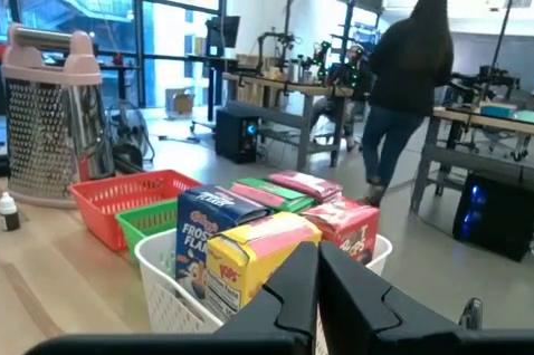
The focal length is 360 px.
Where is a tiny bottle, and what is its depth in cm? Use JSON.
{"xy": [7, 205], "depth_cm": 44.2}
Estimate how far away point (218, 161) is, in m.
2.982
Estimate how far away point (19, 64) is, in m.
0.505
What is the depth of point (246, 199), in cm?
29.1
